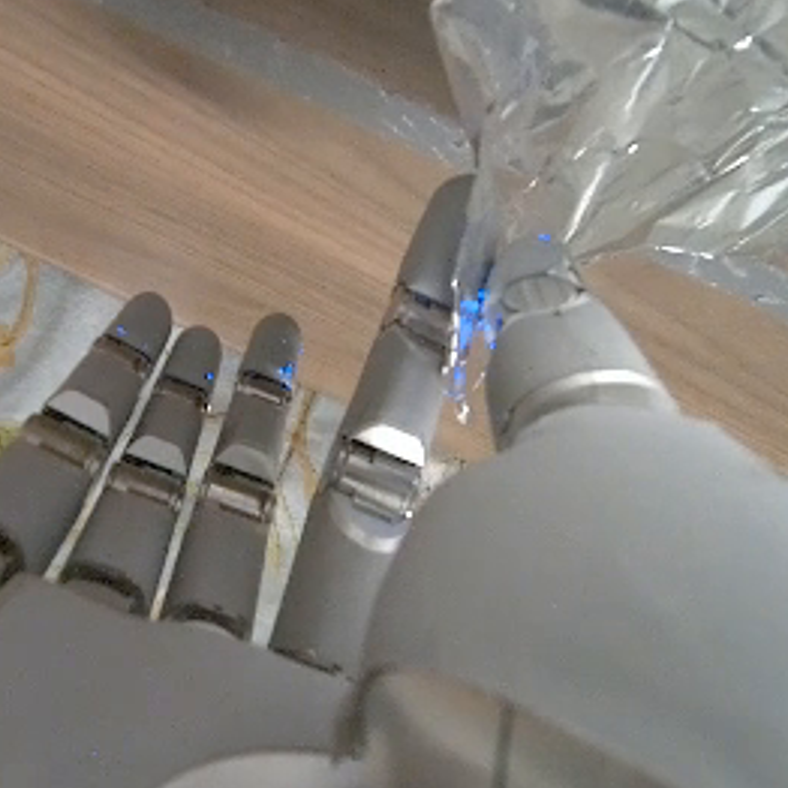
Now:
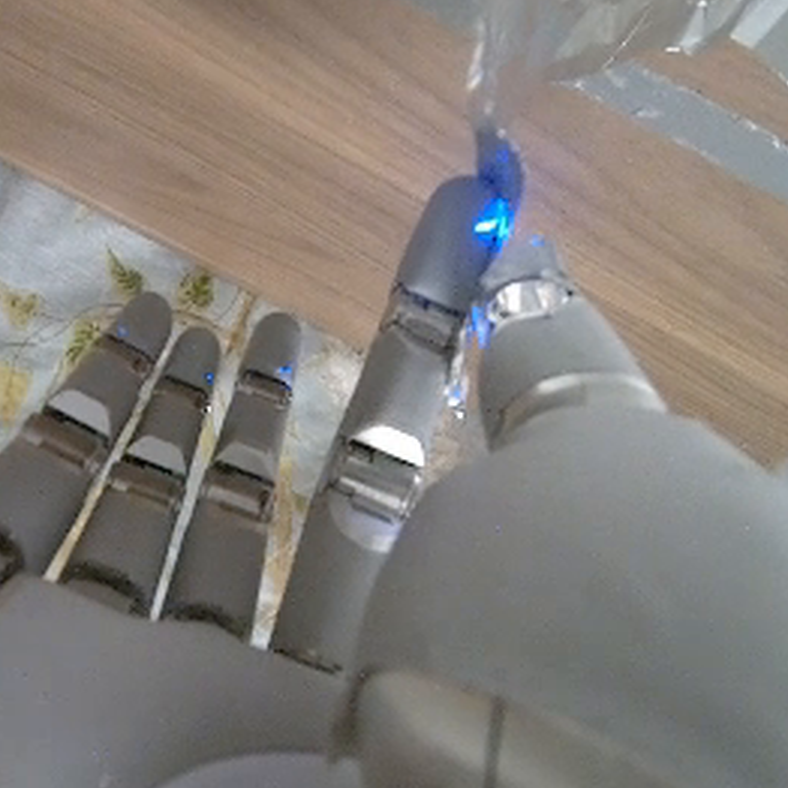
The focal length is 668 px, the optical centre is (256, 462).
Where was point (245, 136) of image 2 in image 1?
[315, 274]
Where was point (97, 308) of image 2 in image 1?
hidden
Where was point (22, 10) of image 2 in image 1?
[88, 161]
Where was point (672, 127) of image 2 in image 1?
out of view
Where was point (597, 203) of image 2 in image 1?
[701, 360]
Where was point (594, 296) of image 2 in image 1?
hidden
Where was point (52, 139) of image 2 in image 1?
[111, 257]
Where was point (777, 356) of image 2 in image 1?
out of view
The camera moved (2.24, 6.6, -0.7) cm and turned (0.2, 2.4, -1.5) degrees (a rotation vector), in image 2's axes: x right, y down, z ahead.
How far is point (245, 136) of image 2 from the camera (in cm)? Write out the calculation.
Same point in image 1: (315, 274)
Lens distortion: small, but non-square pixels can throw off triangulation
Estimated depth ≈ 32.6 cm
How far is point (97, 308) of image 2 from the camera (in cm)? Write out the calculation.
Same point in image 1: hidden, so can't triangulate
Estimated depth ≈ 45.5 cm
